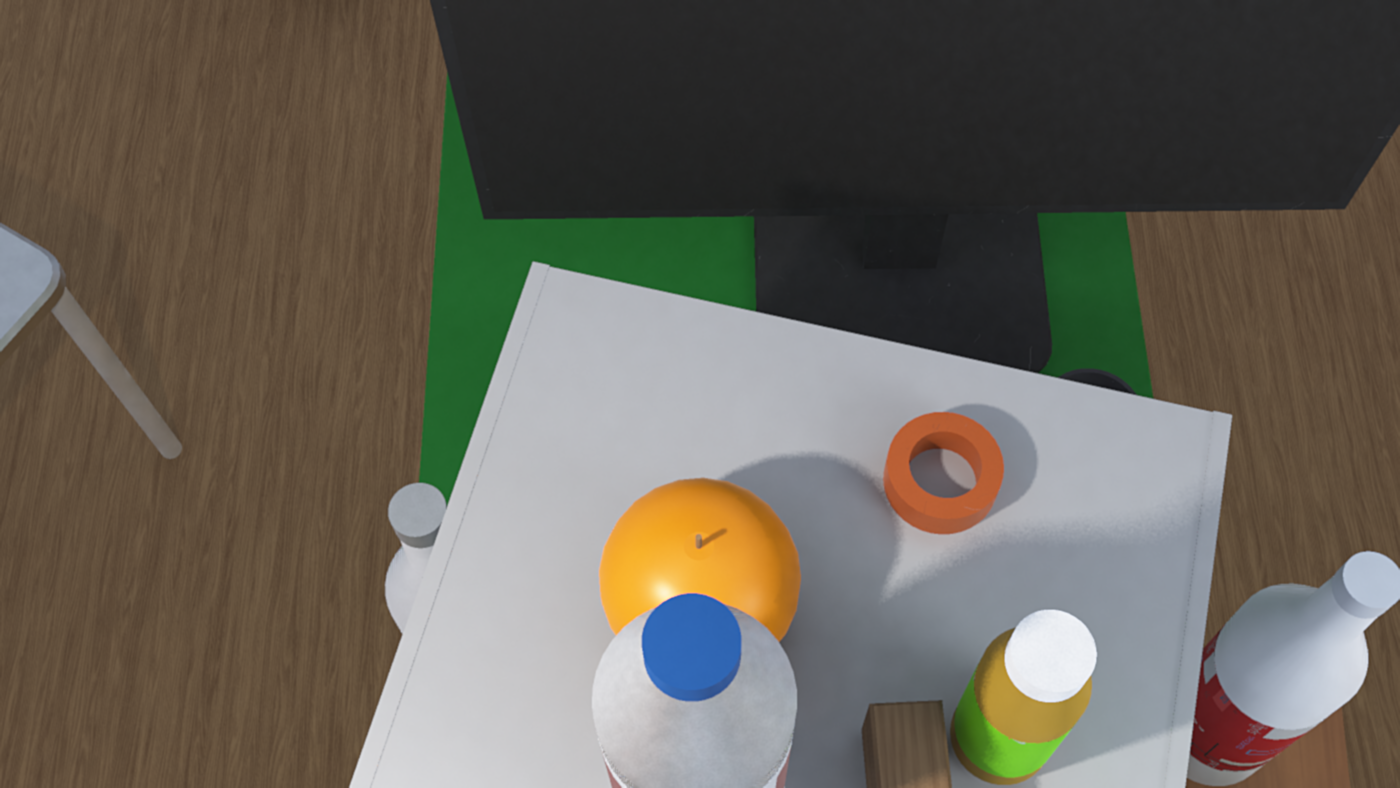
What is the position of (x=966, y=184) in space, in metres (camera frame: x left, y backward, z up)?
(-0.183, -1.112, 0.144)

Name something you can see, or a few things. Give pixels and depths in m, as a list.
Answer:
- monitor (917, 133): 1.057 m
- bottle (1024, 697): 0.581 m

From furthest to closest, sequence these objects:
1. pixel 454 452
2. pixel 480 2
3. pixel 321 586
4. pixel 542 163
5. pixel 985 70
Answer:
pixel 321 586 → pixel 454 452 → pixel 542 163 → pixel 985 70 → pixel 480 2

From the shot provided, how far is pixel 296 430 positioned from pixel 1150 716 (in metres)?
1.67

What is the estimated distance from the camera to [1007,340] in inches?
47.48

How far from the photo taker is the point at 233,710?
2.01 m

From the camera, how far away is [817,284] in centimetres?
122.9

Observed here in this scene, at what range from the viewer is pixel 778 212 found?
1143 millimetres

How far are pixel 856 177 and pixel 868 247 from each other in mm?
111

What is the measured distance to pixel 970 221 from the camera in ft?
4.11

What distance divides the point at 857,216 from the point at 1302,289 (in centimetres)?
123.0

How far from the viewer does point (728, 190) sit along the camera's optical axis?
111.6 cm

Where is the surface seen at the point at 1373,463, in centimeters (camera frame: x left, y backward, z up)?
(-89.0, -213.8, -9.2)

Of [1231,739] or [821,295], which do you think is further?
[821,295]

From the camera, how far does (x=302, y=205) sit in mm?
2333

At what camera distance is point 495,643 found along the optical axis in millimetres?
698

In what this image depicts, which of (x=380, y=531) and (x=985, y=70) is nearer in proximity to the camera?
(x=985, y=70)

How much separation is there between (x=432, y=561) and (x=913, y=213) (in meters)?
0.55
